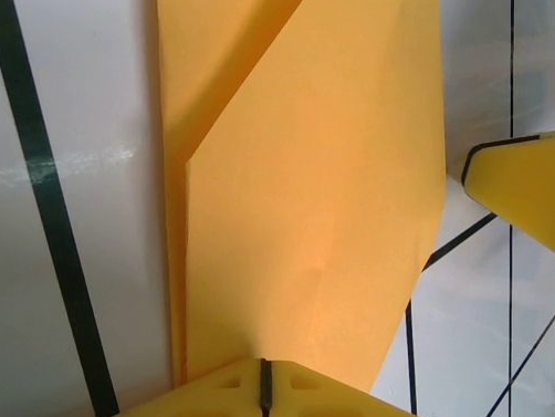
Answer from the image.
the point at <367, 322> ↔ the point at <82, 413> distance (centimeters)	7.8
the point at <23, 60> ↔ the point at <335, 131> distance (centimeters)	6.5
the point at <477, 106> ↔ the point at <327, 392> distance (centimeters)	13.9
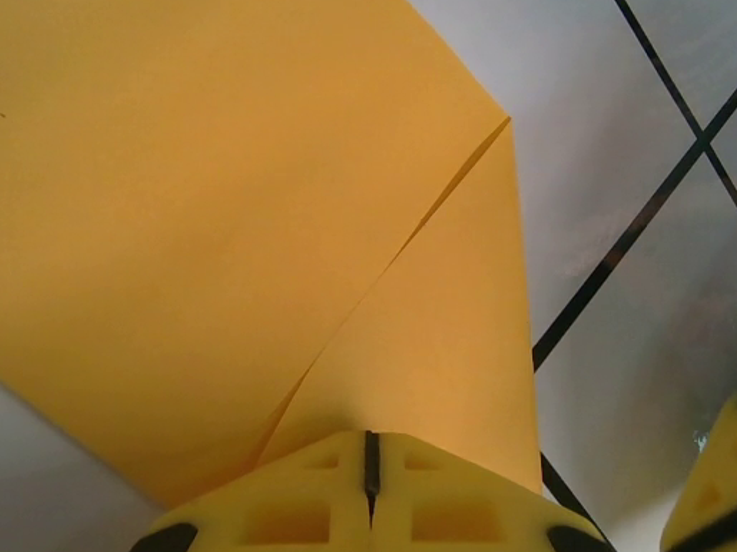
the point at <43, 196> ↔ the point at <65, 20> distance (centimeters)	2.7
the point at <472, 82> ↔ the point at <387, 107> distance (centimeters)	2.3
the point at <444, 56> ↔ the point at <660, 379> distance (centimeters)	9.1
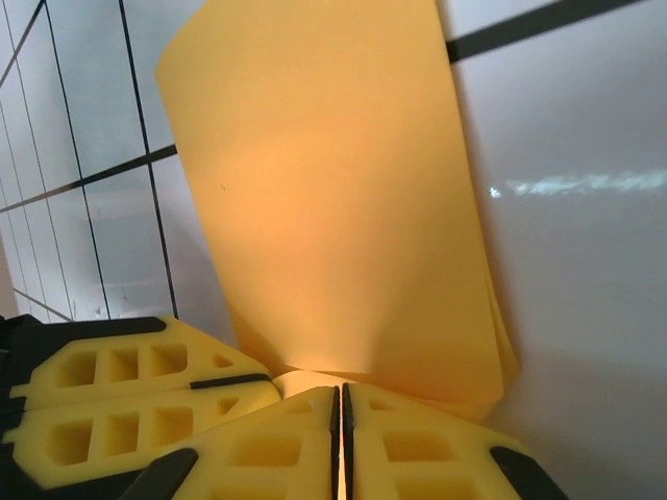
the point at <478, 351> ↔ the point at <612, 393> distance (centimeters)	2.2
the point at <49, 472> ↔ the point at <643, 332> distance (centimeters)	12.3
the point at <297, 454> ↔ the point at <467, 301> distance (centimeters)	4.1
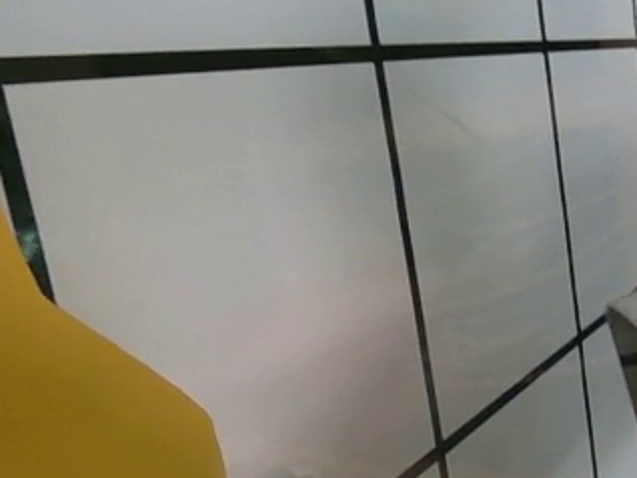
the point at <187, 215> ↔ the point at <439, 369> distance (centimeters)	9.2
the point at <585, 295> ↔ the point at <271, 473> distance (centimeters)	17.2
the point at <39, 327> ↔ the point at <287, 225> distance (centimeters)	6.5
